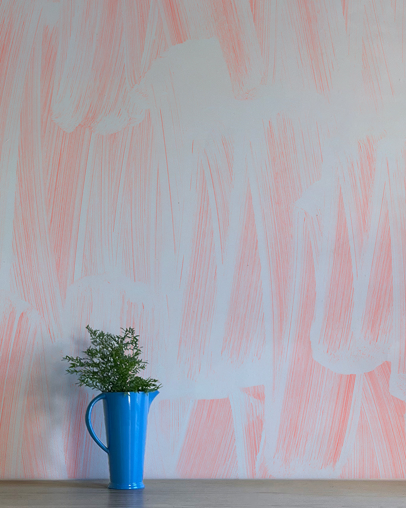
Along the camera's viewing axis, the pitcher handle is 1.90 m out.
The blue ceramic pitcher appears at a camera distance of 1.85 m.
The blue ceramic pitcher at column 124, row 435 and the pitcher handle at column 90, row 423 sit about 0.10 m from each other.
From the lens, the pitcher base is about 1.85 m away.
By my estimate, pixel column 318, row 376 is 2.06 m from the camera.
